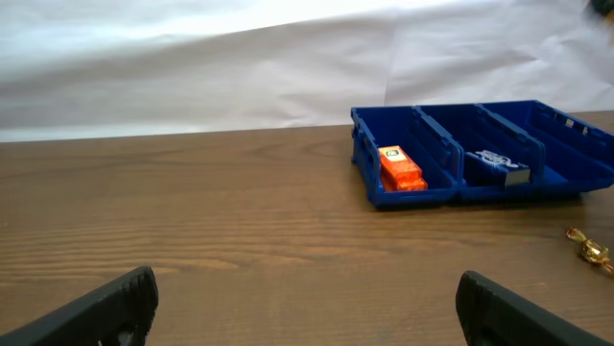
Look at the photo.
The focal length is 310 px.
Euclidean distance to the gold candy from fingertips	14.3 inches
